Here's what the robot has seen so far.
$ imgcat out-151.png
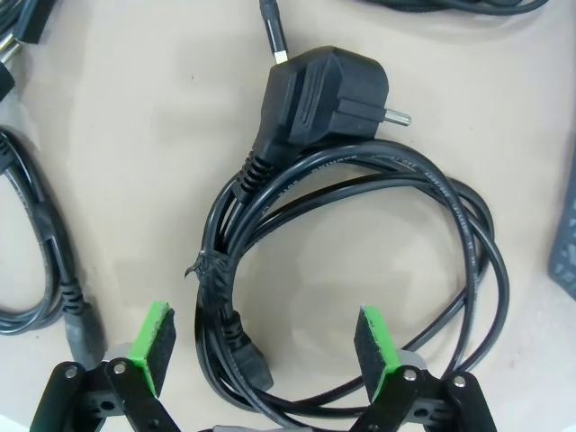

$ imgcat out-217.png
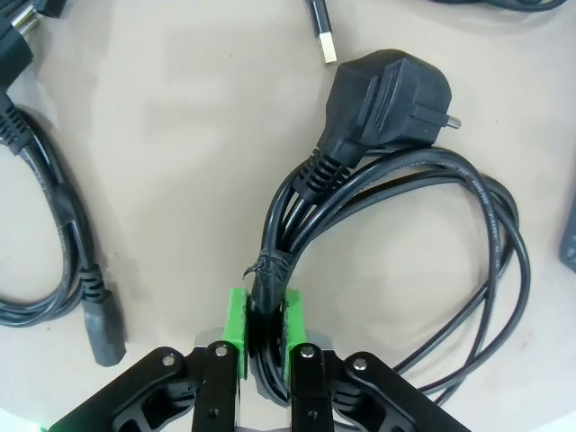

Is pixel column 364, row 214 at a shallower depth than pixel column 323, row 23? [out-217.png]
no
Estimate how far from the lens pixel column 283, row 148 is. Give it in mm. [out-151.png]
109 millimetres
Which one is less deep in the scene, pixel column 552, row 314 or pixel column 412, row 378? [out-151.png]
pixel column 412, row 378
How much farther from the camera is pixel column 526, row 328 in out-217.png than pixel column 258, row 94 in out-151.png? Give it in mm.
63 millimetres
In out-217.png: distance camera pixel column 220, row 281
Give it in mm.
161 millimetres
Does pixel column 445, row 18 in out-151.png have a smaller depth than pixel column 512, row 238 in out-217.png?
yes
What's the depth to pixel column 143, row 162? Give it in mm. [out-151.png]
137 millimetres
